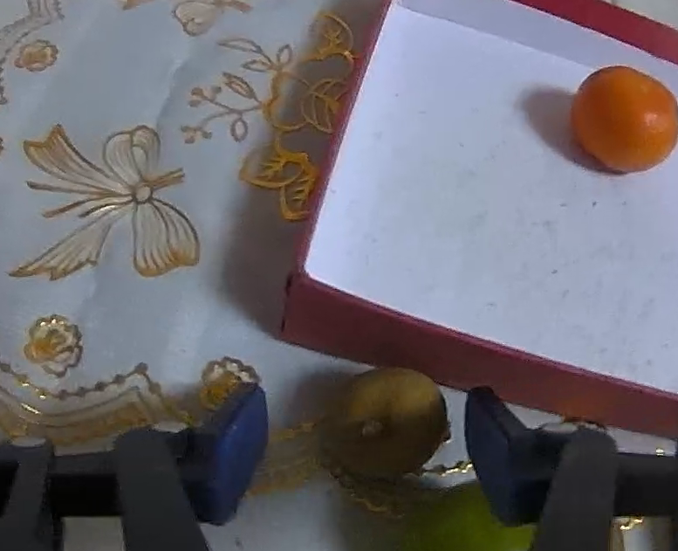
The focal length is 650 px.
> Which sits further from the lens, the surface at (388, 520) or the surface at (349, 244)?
surface at (349, 244)
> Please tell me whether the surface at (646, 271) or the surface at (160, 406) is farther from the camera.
surface at (646, 271)
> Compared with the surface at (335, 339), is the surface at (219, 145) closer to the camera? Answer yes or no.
No
